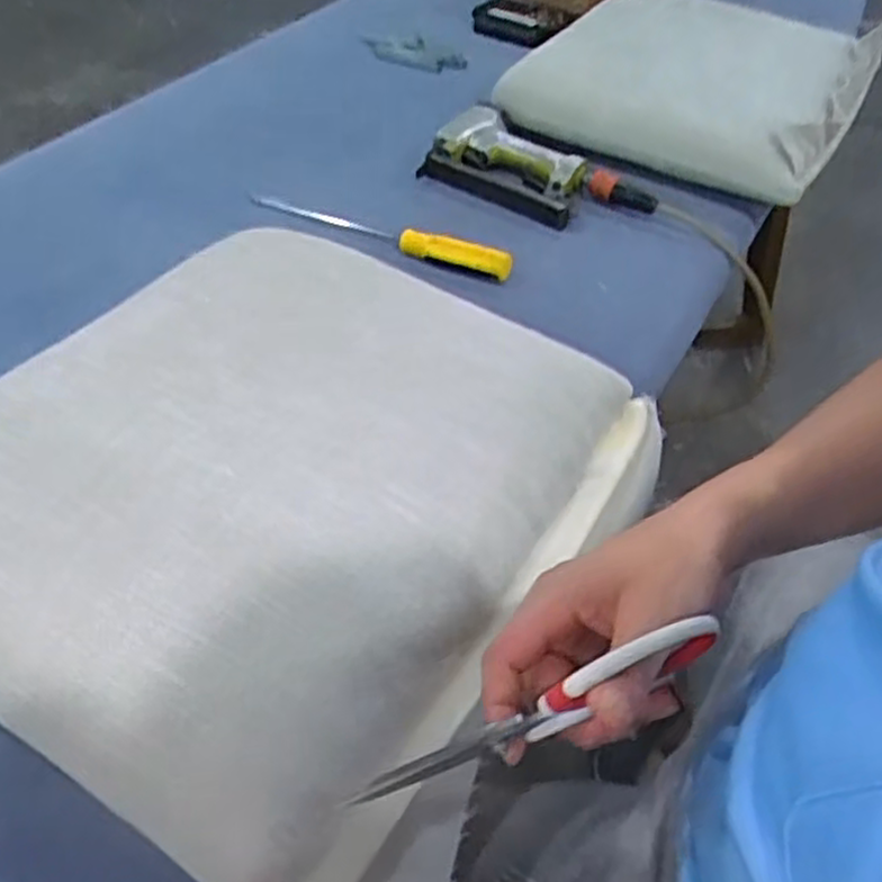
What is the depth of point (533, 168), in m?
0.922
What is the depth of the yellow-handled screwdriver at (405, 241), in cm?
86.0
